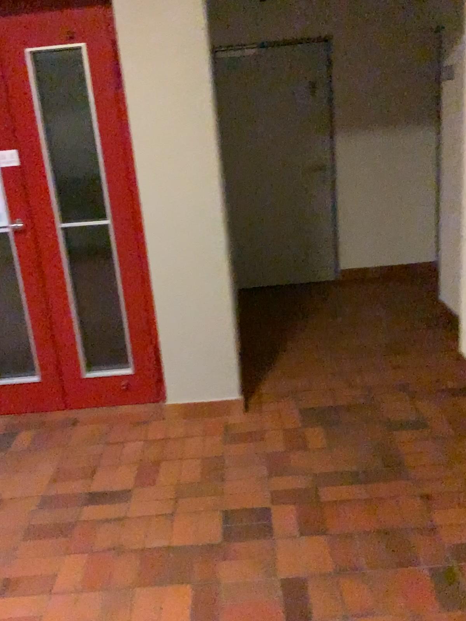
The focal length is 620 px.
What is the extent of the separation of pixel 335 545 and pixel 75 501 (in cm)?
114

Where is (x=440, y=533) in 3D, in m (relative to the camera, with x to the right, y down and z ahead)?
(0.77, 0.83, 2.34)

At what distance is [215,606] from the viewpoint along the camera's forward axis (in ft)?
6.94

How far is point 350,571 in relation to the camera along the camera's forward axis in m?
2.21

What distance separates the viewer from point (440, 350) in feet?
12.8

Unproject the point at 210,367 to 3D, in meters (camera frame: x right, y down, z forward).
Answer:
(-0.12, 0.30, 3.31)

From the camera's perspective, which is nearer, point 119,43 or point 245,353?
point 119,43

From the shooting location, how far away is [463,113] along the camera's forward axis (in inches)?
125

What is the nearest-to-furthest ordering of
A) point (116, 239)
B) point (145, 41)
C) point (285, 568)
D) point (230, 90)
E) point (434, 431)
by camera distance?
point (285, 568), point (145, 41), point (434, 431), point (116, 239), point (230, 90)

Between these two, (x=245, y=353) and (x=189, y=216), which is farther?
(x=245, y=353)

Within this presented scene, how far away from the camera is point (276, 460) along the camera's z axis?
291 cm

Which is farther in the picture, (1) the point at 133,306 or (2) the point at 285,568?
(1) the point at 133,306

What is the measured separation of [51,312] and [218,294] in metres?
0.96

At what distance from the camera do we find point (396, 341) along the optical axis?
13.5 ft

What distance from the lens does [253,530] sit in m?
2.46

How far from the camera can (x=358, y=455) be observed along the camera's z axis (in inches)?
114

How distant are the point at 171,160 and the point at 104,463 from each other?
1494 mm

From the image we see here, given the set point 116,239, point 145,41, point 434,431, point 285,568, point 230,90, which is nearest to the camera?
point 285,568

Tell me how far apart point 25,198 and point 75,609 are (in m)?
2.00

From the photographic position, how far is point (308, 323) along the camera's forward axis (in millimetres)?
4574

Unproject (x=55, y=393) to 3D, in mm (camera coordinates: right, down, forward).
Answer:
(-1017, 476, 3563)

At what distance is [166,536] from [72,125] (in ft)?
6.61

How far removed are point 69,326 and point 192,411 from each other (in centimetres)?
83
